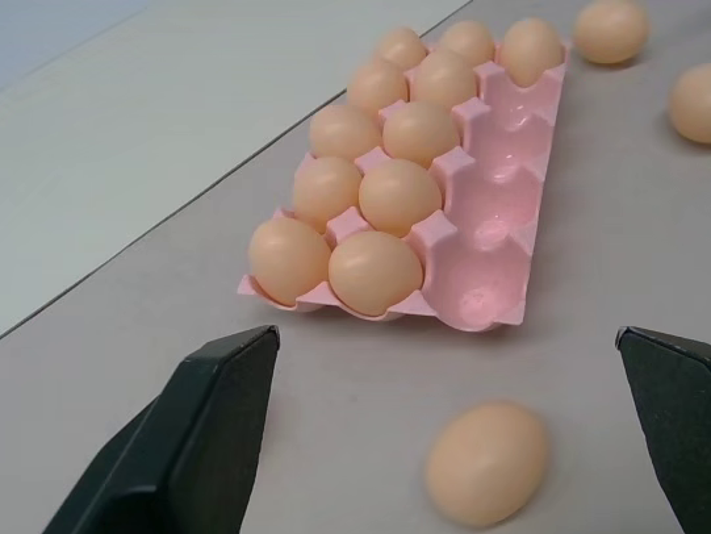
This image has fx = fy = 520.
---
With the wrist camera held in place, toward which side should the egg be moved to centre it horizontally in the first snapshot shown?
left
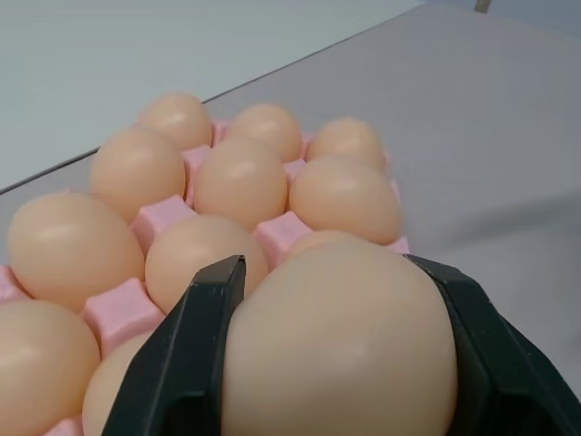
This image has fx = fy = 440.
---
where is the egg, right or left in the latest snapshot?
left
